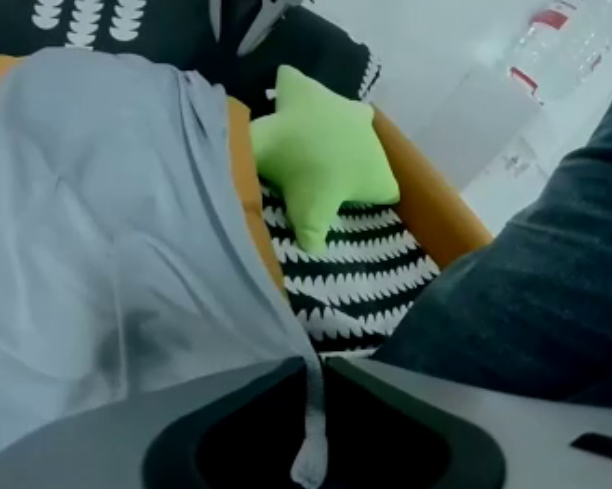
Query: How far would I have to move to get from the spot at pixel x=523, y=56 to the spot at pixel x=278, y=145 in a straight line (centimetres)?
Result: About 89.8 cm.
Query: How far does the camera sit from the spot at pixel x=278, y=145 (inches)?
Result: About 16.4 in.
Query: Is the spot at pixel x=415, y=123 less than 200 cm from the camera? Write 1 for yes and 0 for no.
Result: 1
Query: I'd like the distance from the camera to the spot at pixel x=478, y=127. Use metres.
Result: About 0.759 m.
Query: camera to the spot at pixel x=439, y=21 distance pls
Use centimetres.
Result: About 59.4 cm.
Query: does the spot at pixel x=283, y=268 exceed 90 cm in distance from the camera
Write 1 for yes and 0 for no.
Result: 0
